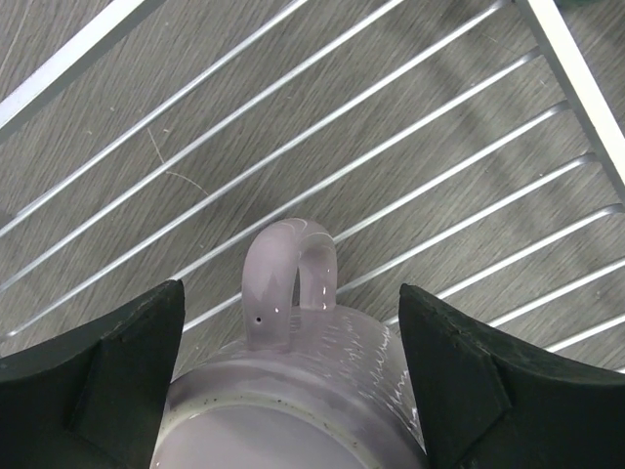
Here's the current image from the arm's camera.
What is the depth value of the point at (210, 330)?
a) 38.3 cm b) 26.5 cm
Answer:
b
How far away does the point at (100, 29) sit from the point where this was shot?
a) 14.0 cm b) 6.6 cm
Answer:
a
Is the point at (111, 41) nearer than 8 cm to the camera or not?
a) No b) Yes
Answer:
a
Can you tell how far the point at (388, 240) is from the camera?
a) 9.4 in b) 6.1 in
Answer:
a
